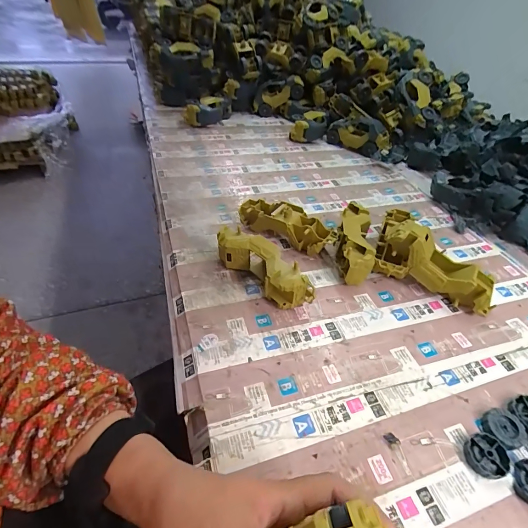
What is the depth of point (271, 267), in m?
0.447
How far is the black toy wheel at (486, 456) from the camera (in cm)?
32.5
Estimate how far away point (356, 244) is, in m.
0.509
